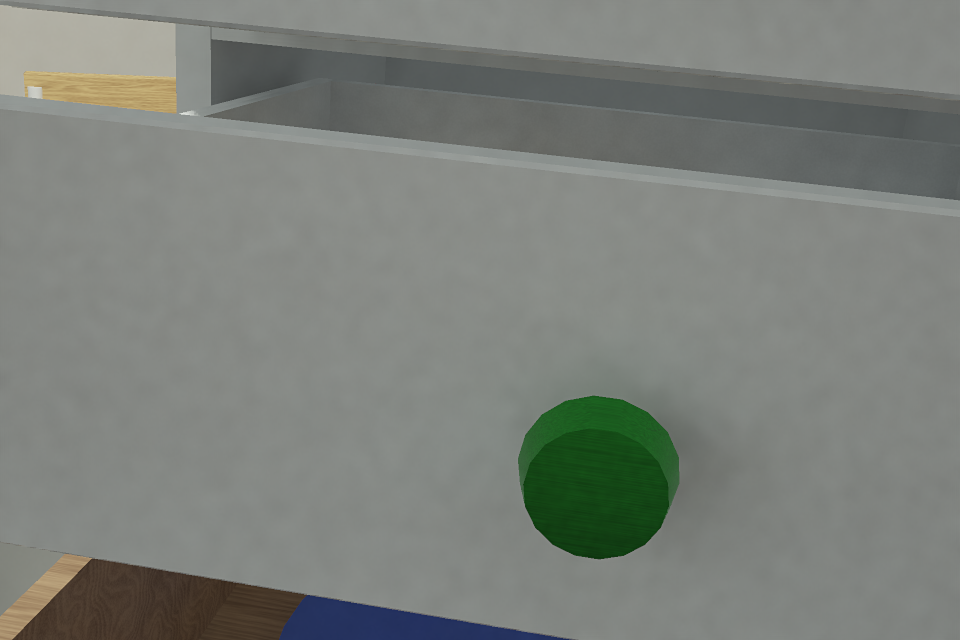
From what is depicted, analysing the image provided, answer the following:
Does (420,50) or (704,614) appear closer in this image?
(704,614)

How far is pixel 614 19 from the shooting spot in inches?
7.61

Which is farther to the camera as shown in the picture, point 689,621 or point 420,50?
point 420,50

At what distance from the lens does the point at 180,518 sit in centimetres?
21.2

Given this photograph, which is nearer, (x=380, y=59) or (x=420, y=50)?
(x=420, y=50)

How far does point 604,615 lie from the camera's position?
0.20 m

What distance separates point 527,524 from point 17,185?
0.12 meters

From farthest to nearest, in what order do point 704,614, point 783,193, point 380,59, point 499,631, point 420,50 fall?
1. point 380,59
2. point 499,631
3. point 420,50
4. point 704,614
5. point 783,193

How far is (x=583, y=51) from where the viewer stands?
196mm

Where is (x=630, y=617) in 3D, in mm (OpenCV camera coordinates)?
(31, 60, 202)

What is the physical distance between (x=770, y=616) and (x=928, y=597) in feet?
0.10

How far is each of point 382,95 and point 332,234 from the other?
266mm

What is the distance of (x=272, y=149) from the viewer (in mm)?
183

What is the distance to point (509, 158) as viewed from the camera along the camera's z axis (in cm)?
17.9

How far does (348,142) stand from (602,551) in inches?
3.35

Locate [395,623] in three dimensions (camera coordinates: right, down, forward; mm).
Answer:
(-32, 115, 376)

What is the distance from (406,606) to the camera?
210 millimetres

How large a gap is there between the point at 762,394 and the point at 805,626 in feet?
0.16

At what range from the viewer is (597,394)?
0.19 m

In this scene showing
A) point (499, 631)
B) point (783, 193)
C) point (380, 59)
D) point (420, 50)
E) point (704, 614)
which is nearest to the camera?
point (783, 193)

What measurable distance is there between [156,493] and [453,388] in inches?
2.75

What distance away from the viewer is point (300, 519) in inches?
8.15

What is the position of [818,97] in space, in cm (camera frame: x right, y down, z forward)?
(11.0, -7.3, 32.5)
